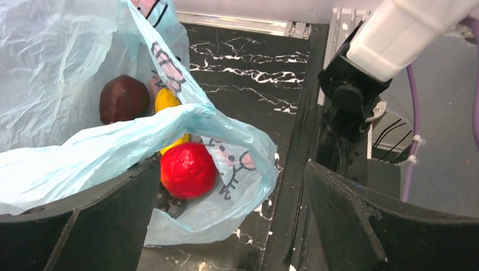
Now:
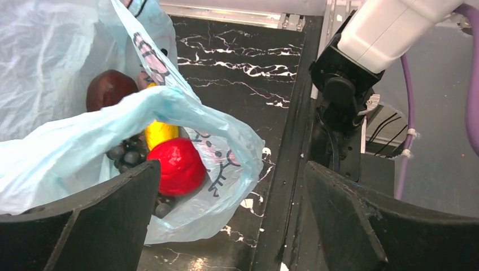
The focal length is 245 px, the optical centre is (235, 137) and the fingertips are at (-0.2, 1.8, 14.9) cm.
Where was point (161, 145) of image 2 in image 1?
[174, 149]
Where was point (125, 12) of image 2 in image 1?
[144, 23]
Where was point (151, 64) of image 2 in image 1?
[167, 71]
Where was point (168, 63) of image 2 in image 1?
[184, 71]
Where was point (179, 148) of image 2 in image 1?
[192, 152]
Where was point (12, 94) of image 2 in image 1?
[37, 98]
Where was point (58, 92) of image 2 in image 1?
[74, 96]
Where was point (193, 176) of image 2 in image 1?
[205, 179]
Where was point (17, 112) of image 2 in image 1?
[40, 116]
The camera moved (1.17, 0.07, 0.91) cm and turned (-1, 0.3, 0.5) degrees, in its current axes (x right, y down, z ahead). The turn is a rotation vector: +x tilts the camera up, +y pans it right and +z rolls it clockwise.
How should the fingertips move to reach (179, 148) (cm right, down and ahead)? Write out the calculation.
In image 1: (192, 152)
Lens distortion: small, but there's too little parallax to triangulate reliably
Depth by eye ≈ 29.6 cm
Right of the camera = (x - centre x) * depth / focal length = (179 - 235) * 29.6 / 245 = -6.8 cm
Down from the camera = (y - centre y) * depth / focal length = (148 - 137) * 29.6 / 245 = 1.3 cm
From the fingertips = (right, down, depth) - fingertips = (-6.8, 1.3, 29.6) - (-0.2, 1.8, 14.9) = (-6.6, -0.5, 14.7) cm
If I closed now, would that point be between the fingertips? no
